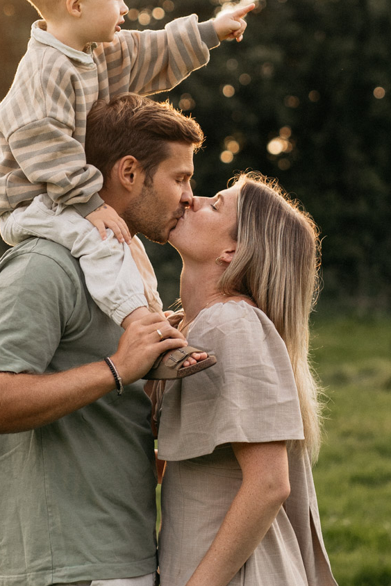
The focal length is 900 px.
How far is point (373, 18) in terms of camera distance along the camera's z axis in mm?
20532

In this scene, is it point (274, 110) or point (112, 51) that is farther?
point (274, 110)

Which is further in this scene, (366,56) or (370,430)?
(366,56)

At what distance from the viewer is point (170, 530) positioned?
2.52 meters

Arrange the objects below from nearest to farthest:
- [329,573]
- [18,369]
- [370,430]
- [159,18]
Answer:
[18,369] → [329,573] → [370,430] → [159,18]

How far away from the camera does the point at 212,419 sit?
2.34 meters

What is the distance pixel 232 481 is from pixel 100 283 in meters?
0.64

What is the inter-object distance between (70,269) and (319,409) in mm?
1034

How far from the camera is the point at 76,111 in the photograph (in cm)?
257

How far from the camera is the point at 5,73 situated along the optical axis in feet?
70.3

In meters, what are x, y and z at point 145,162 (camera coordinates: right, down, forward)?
(-0.15, -0.38, 2.61)

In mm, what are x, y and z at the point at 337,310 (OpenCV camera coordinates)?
(3331, 393, 21150)

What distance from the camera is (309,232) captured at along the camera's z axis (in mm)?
2659

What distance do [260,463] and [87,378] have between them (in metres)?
0.50

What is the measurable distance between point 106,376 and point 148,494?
459 mm

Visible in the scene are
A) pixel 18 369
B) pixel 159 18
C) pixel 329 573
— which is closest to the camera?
pixel 18 369

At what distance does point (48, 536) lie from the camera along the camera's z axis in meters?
2.29

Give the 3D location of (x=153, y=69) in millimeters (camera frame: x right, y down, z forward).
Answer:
(-143, -756, 3017)

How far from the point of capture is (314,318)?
1944cm

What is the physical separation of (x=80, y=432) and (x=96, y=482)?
5.3 inches

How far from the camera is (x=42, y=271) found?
2296 millimetres

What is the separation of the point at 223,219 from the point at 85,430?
723 mm

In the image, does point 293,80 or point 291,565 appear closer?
point 291,565
